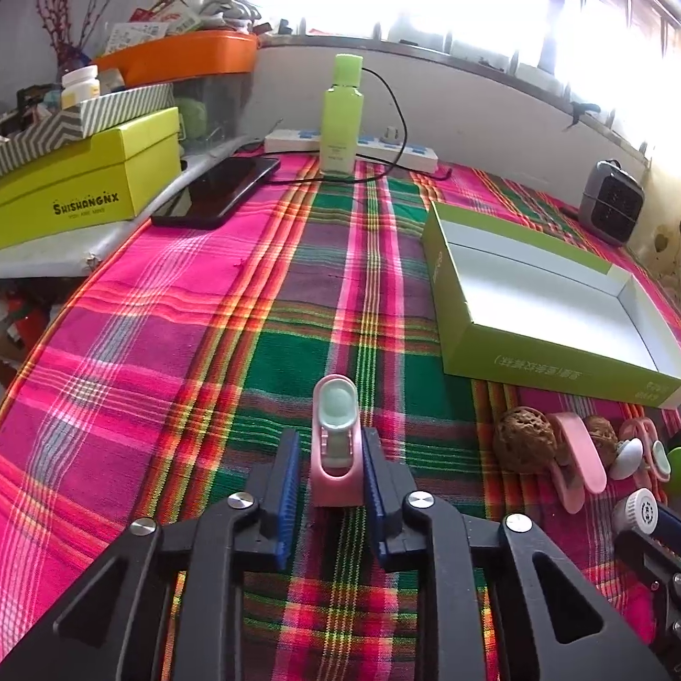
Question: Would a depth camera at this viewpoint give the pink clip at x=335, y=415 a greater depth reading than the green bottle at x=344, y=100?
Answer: no

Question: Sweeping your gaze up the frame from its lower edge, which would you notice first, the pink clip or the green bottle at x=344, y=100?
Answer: the pink clip

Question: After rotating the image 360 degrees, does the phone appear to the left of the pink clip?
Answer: yes

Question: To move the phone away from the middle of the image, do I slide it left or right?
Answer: left

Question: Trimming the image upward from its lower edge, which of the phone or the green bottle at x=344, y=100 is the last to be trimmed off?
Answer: the green bottle

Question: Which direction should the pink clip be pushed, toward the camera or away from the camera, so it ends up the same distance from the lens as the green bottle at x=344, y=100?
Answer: away from the camera

